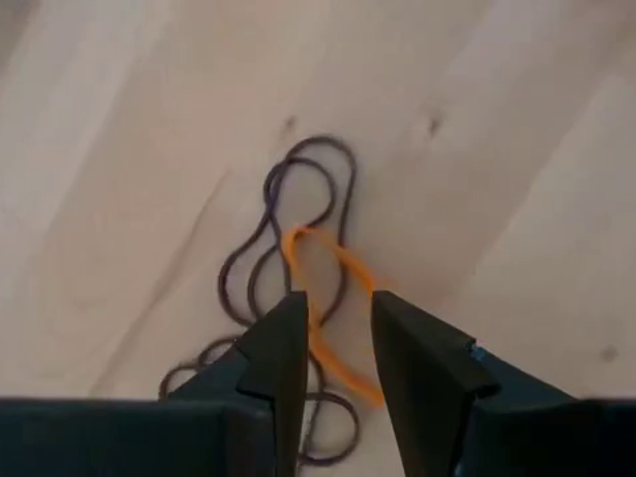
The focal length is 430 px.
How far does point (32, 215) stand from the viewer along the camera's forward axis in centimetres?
16.2

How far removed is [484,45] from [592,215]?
2.77 inches

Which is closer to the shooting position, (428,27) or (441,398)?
(441,398)

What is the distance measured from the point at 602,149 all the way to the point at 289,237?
0.113 meters

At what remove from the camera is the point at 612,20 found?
0.150m

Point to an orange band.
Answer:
[325, 284]

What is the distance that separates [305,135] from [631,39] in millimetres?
116

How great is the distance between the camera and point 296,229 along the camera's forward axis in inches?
6.12

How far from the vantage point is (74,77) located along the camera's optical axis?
159 millimetres

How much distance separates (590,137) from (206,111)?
13.6 centimetres

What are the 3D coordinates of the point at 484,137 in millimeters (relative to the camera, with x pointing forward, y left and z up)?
(153, -58, 36)

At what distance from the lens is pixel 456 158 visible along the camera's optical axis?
0.154 metres

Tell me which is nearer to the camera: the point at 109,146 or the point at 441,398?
the point at 441,398

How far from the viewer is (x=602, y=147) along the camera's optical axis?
0.497 ft

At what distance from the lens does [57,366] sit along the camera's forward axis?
164 mm

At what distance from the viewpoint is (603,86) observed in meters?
0.151

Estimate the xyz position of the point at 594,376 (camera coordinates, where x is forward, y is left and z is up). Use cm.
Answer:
(15.4, -9.8, -4.9)
